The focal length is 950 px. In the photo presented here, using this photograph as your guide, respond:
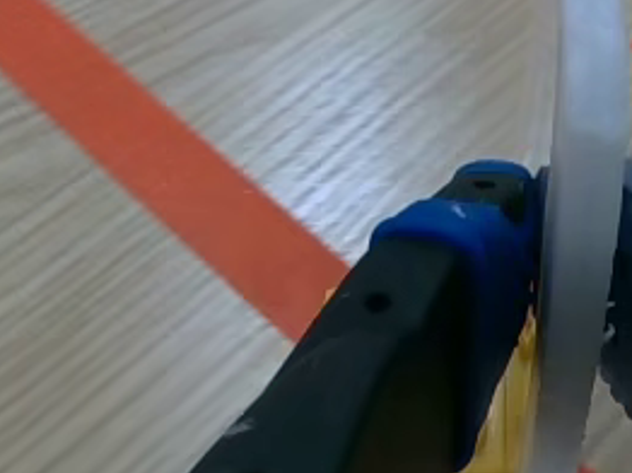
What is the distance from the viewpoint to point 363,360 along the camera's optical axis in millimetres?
99

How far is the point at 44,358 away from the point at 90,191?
3.7 cm

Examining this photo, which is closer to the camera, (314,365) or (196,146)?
(314,365)

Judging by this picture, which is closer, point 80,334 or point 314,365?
point 314,365

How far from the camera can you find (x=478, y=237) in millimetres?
122

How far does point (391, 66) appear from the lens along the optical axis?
0.732ft

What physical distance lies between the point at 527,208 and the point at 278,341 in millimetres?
66

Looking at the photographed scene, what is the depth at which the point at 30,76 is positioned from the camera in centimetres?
22.0

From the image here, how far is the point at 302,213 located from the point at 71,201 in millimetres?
46

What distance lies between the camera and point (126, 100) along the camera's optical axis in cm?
21.6

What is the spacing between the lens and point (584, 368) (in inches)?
4.89

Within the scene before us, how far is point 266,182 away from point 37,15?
0.233 feet

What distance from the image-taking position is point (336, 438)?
89 mm

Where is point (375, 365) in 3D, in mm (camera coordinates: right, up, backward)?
(6, -13, -99)

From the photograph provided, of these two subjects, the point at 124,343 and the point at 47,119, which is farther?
the point at 47,119

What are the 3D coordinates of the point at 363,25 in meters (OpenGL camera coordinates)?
(0.012, 0.052, -0.230)

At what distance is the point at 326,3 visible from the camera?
234mm

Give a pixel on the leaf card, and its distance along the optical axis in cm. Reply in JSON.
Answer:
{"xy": [580, 85], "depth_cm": 10.8}
